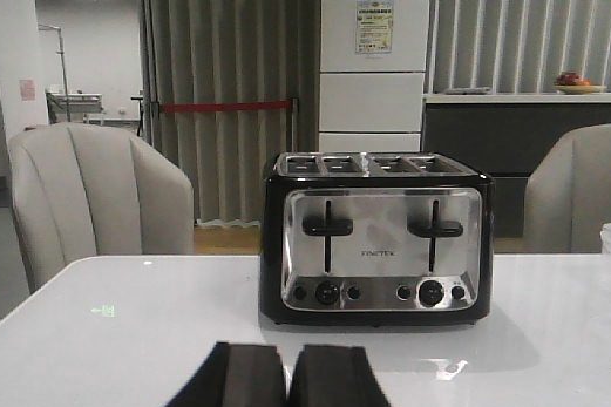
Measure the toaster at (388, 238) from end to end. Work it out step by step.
Physical span ~ 25.0 cm
Edge pixels: (261, 237), (491, 240)
Span in the image = sqrt((491 - 261)**2 + (240 - 237)**2) = 230 px
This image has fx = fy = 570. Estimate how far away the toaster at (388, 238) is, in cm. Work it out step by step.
Distance = focal length * physical span / span in the image = 570 * 25.0 / 230 = 62.0 cm
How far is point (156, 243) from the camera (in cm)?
166.4
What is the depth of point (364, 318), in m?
0.644
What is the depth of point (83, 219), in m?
1.575
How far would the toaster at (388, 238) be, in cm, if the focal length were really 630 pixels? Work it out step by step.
Distance = focal length * physical span / span in the image = 630 * 25.0 / 230 = 68.5 cm
